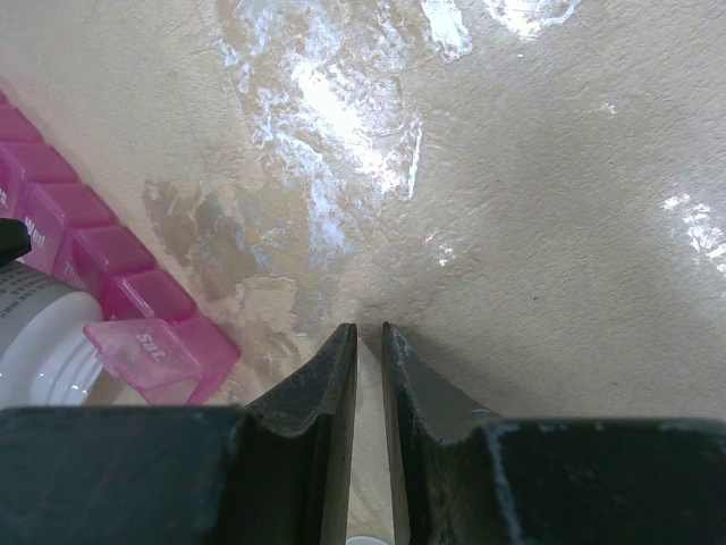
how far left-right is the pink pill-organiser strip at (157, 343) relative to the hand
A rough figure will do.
7 centimetres left
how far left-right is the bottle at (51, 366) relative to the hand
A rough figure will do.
10 centimetres left
